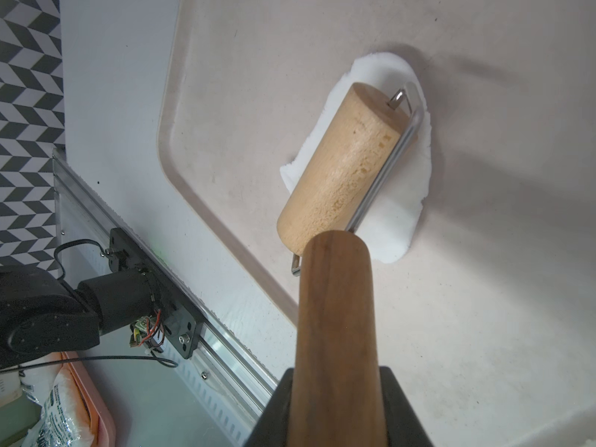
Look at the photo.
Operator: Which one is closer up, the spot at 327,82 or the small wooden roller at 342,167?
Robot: The small wooden roller at 342,167, it seems.
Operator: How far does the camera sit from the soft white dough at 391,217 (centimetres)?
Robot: Depth: 15.2 centimetres.
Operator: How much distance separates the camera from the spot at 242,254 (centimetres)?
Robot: 24.0 centimetres from the camera.
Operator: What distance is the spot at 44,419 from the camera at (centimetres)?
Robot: It's about 60.3 centimetres away.
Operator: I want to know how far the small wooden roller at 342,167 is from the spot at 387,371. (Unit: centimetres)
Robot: Estimated: 8.3 centimetres.
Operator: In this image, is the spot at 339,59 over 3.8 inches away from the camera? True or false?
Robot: True.
